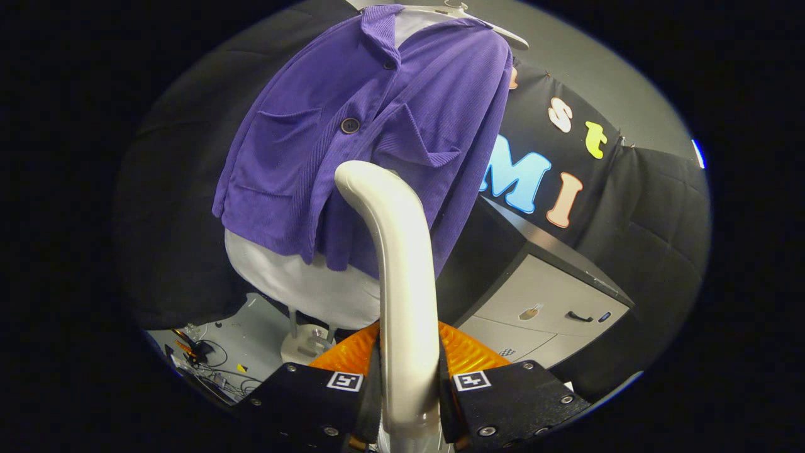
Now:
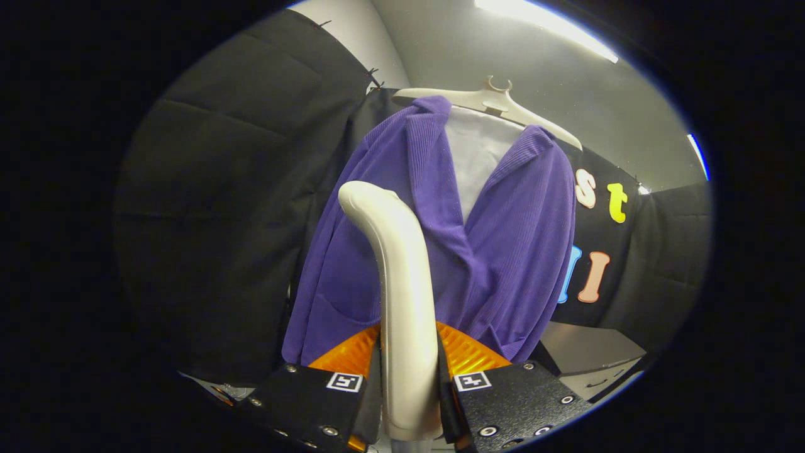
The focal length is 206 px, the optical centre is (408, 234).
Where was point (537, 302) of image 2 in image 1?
[468, 110]
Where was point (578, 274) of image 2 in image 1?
[546, 189]
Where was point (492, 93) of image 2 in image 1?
[446, 7]
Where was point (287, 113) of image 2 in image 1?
[273, 39]
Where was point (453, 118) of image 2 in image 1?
[402, 13]
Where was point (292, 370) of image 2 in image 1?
on the gripper
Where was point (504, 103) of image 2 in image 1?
[453, 11]
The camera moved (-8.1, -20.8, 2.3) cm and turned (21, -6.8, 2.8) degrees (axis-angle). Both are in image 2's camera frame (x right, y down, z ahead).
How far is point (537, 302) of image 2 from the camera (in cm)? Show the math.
In image 1: (468, 110)
Lens distortion: too large to triangulate
Depth ≈ 23.2 cm
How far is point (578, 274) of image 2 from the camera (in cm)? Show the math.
In image 1: (546, 189)
Lens distortion: too large to triangulate
Depth ≈ 71.6 cm
